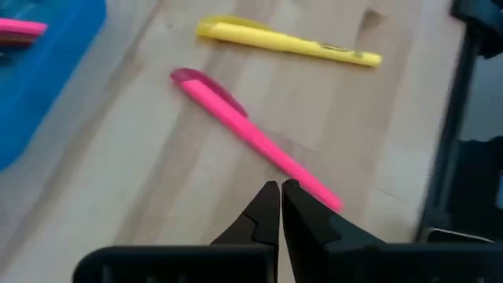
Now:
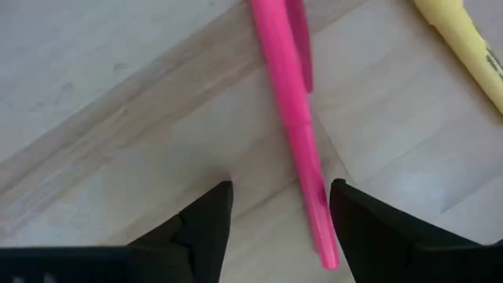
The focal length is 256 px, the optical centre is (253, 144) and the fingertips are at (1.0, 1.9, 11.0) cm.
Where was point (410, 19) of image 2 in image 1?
[272, 56]
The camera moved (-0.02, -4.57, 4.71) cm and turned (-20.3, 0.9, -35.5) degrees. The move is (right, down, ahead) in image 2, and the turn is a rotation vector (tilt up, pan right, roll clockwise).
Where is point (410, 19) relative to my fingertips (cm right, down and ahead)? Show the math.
In image 1: (272, 56)
Lens distortion: small
Without the rotation = (272, 56) rotated by (20.3, -0.9, 35.5) degrees = (359, -23)
Parallax in x = 359 − 410 = -51 px
Pixels from centre = 359 − 253 = 106 px
Depth = (focal length × move right − pixels from centre × move ahead) / parallax = (256 × (-0.02) − 106 × 4.71) / (-51) = (-5.12 − 499.26) / (-51) = -504.38 / (-51) = 9.9 cm
Right of the camera ≈ 6.2 cm
Down from the camera ≈ -4.9 cm
Offset = (right, down, depth) − fingertips = (6.2, -4.9, 9.9) − (1.0, 1.9, 11.0) = (5.2, -6.8, -1.1) cm
Between the fingers? no
